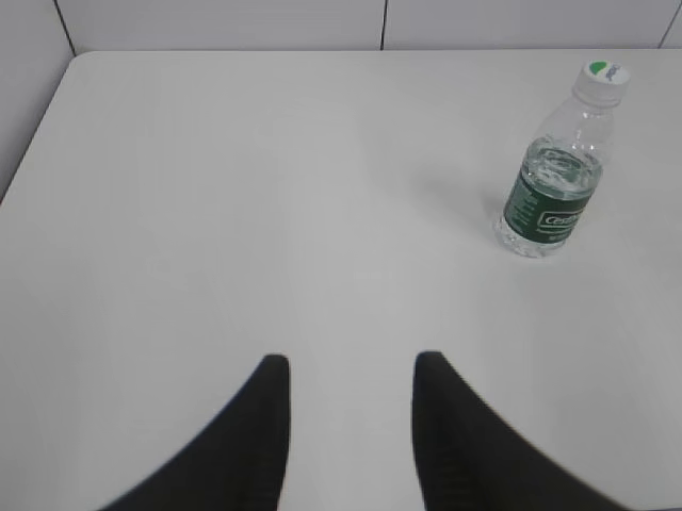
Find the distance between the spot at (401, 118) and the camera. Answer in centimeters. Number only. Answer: 60.9
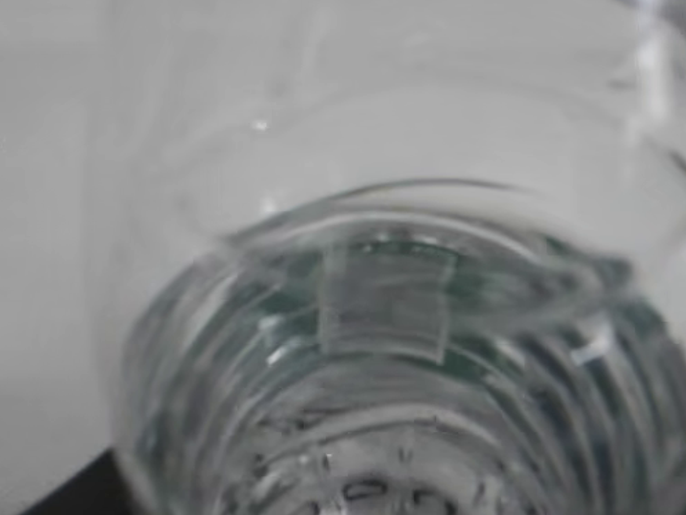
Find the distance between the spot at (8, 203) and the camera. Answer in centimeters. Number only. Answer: 23.9
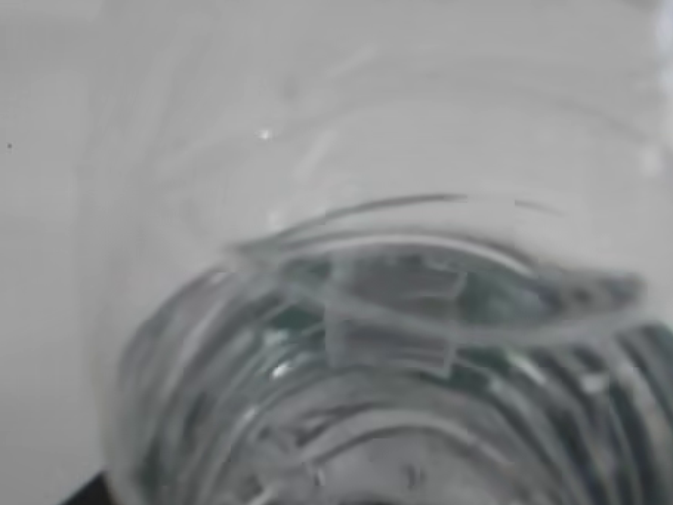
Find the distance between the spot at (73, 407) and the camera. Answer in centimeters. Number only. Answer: 17.8
